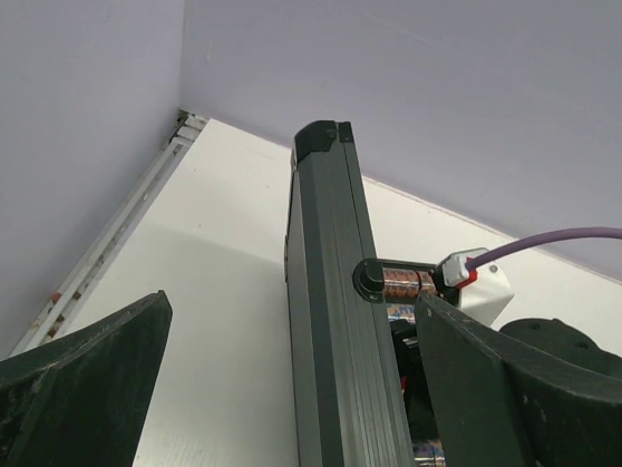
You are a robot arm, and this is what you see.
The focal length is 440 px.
Is the raised lid at (x=334, y=401) nearer the camera than pixel (x=45, y=138), or is it the reverse?
Answer:
raised lid at (x=334, y=401)
Any idea how far the raised lid at (x=334, y=401) is from pixel (x=358, y=98) (mm)? A rough figure will do. Just the number.
Answer:
507
Tell me the distance between the camera and pixel (x=416, y=204). (in mm) A rough figure will do. Just the number.
Answer:
734
Say which is nearer to the lens: pixel (x=358, y=98) or pixel (x=57, y=301).
Answer:
pixel (x=57, y=301)
Estimate the camera's range to pixel (x=21, y=286). (in mm) A rough figure will do. Just the number.
Answer:
439
